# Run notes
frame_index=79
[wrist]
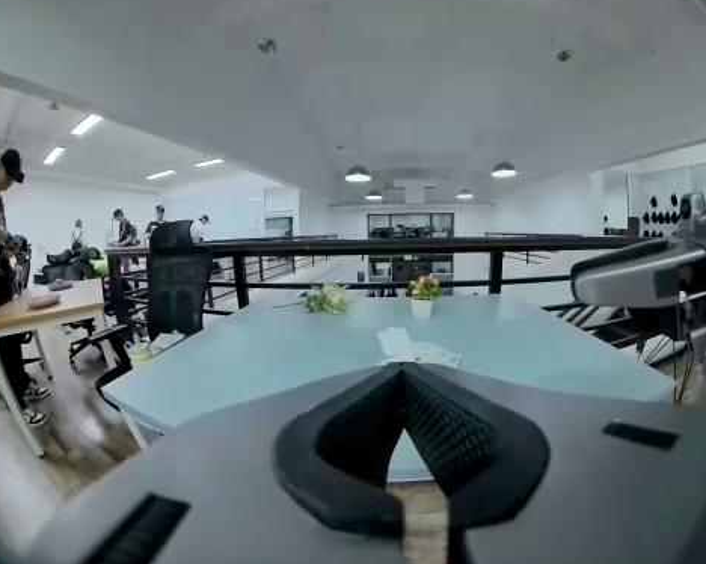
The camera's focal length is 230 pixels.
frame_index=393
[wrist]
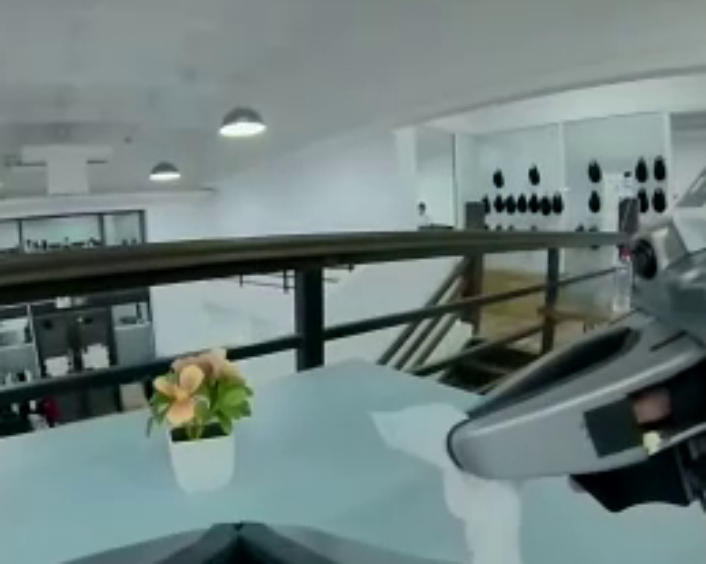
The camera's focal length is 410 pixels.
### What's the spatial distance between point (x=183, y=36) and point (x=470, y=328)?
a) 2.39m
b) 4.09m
b) 4.09m

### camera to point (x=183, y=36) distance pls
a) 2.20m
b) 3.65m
b) 3.65m

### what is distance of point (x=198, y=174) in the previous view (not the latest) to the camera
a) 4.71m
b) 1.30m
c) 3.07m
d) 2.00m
a) 4.71m

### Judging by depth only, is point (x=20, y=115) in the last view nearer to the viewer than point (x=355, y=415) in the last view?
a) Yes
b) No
b) No

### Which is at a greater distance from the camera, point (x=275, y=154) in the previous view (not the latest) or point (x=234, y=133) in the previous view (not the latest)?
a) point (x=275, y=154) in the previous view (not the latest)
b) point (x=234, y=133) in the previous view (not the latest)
a) point (x=275, y=154) in the previous view (not the latest)

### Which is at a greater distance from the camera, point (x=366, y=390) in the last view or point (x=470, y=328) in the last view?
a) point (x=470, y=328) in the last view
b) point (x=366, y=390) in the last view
a) point (x=470, y=328) in the last view

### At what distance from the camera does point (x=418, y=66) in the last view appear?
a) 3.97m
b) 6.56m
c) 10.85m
a) 3.97m

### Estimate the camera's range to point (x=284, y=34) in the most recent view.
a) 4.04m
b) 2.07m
a) 4.04m

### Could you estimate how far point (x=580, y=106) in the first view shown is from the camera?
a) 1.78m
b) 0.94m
a) 1.78m

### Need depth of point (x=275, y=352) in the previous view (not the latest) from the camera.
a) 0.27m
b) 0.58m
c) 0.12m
b) 0.58m

